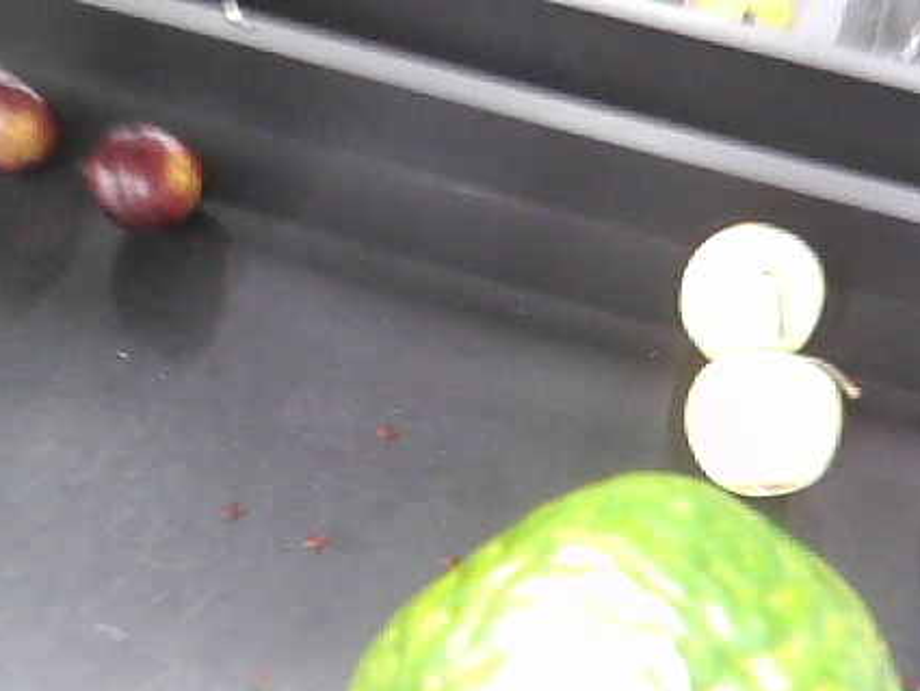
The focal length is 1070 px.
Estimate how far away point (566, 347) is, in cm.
67.4
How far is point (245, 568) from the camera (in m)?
0.57
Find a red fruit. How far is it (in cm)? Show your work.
Position in the image: (146, 174)
Edges: (143, 124), (143, 228)
Size in the image = 228 - 124 = 104 px
Real size: about 6.5 cm
Depth = focal length * real size / size in the image = 1070 * 6.5 / 104 = 66.9 cm
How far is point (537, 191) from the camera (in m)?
0.73
